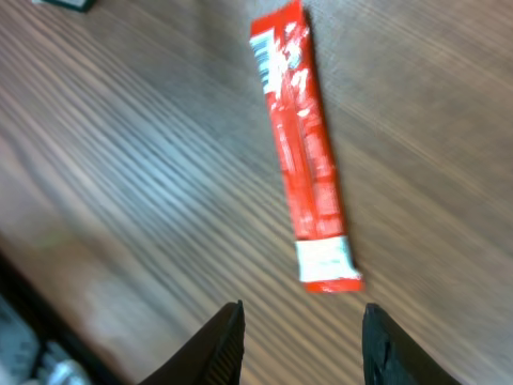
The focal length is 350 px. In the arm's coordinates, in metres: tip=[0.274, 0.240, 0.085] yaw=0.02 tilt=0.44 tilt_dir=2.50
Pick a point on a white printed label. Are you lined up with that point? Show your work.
White printed label: pixel (325, 265)
Where the gripper would land: (368, 228)
Gap right in the image ≈ -0.022 m
Gap up in the image ≈ -0.023 m
Image right, in the arm's axes = (cos(yaw), sin(yaw)) = (cos(0.02), sin(0.02)) = (1.000, 0.020)
Image up, in the arm's axes = (-sin(yaw), cos(yaw)) = (-0.020, 1.000)
Move = gap right × image right + gap up × image up = -0.022 × (1.000, 0.020) + (-0.023) × (-0.020, 1.000) = (-0.022, -0.023) m
New position = tip + move = (0.274, 0.240) + (-0.022, -0.023) = (0.252, 0.217) m
Distance to move = √((-0.022)² + (-0.023)²) = 0.032 m
Lined up (within 0.02 m)? 0.032 ≥ 0.02, so no
